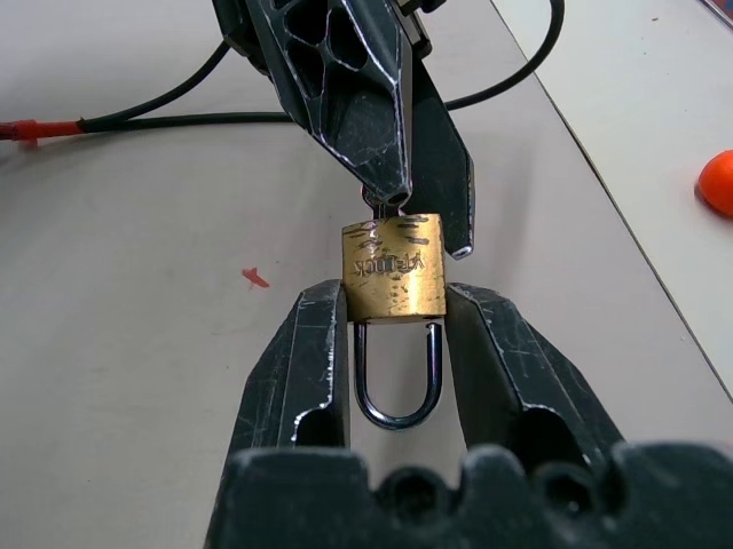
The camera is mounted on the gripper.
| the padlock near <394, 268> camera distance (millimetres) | 103 |
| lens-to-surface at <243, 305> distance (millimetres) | 202 |
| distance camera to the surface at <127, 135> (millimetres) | 246 |
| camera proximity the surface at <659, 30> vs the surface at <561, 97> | surface at <561, 97> |
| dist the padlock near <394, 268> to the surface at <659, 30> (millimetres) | 359 |
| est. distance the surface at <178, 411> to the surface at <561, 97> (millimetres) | 277 |
